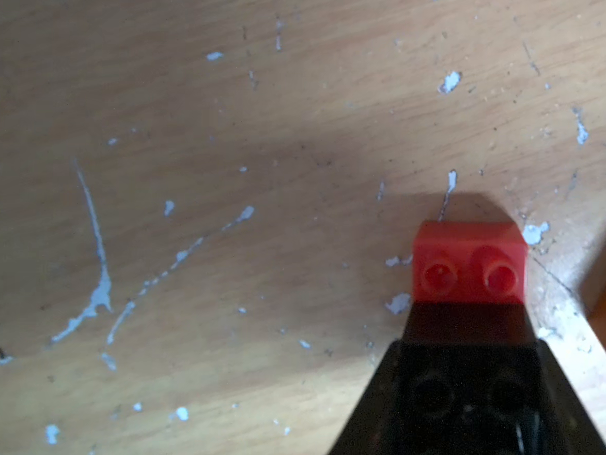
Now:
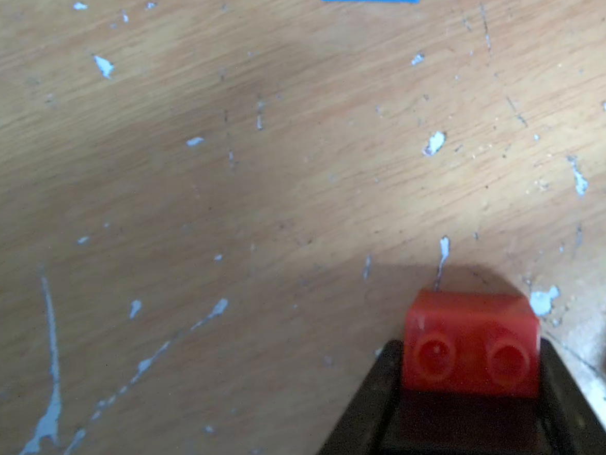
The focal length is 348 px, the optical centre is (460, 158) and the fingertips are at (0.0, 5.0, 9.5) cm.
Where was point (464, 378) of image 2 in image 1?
[463, 292]
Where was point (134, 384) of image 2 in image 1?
[174, 270]
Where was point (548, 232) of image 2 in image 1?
[546, 175]
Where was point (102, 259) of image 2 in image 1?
[133, 160]
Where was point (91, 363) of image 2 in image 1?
[133, 249]
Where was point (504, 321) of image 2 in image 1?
[499, 248]
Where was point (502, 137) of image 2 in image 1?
[514, 83]
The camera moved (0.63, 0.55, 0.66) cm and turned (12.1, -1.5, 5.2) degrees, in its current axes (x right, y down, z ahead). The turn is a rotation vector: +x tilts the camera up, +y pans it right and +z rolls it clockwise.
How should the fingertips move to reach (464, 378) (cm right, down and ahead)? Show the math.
Match in image 1: (463, 292)
Lens distortion: small
Corrected for the turn = (463, 292) rotated by (-12.1, 1.5, -5.2) degrees = (490, 384)
Shift in x = 490 - 464 = 26 px
Pixels from centre = 490 - 460 = 30 px
Depth = (focal length · move right - pixels from centre · move ahead) / shift = (348 · 0.63 - 30 · 0.66) / 26 = (219.24 - 19.8) / 26 = 199.44 / 26 = 7.7 cm
Right of the camera ≈ 0.1 cm
Down from the camera ≈ 4.5 cm
Offset = (right, down, depth) - fingertips = (0.1, 4.5, 7.7) - (0.0, 5.0, 9.5) = (0.1, -0.5, -1.8) cm
Between the fingers? maybe
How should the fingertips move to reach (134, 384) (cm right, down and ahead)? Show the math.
Match in image 1: (174, 270)
Lens distortion: small
Corrected for the turn = (174, 270) rotated by (-12.1, 1.5, -5.2) degrees = (176, 383)
Shift in x = 176 - 134 = 42 px
Pixels from centre = 176 - 460 = -284 px
Depth = (focal length · move right - pixels from centre · move ahead) / shift = (348 · 0.63 - (-284) · 0.66) / 42 = (219.24 - (-187.44)) / 42 = 406.68 / 42 = 9.7 cm
Right of the camera ≈ -9.1 cm
Down from the camera ≈ 5.9 cm
Offset = (right, down, depth) - fingertips = (-9.1, 5.9, 9.7) - (0.0, 5.0, 9.5) = (-9.1, 0.9, 0.2) cm
Between the fingers? no
